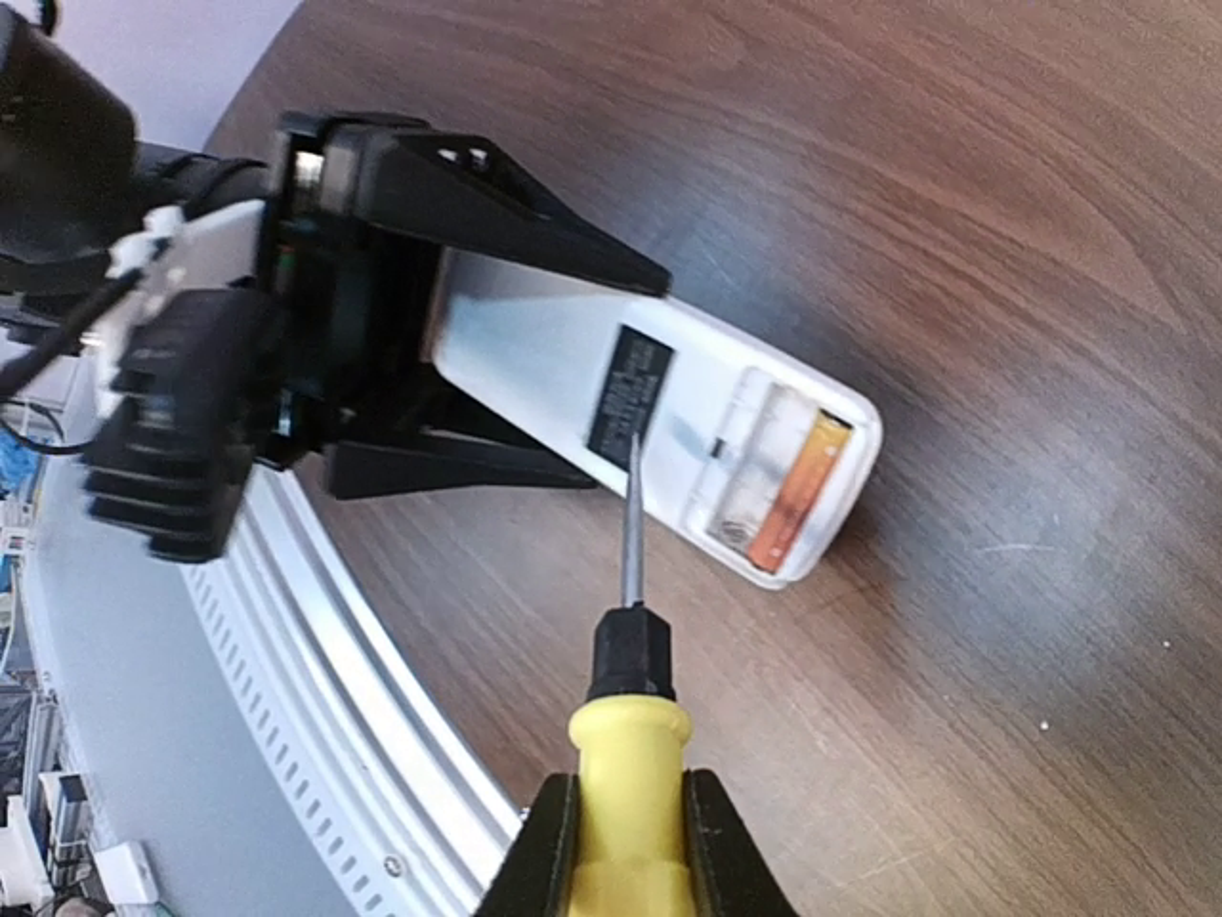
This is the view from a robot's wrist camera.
> Does a 3cm opening suffice to grasp the black label across its width? (yes/no)
Yes
> What is the depth value of the black label in centimetres?
~16.0cm
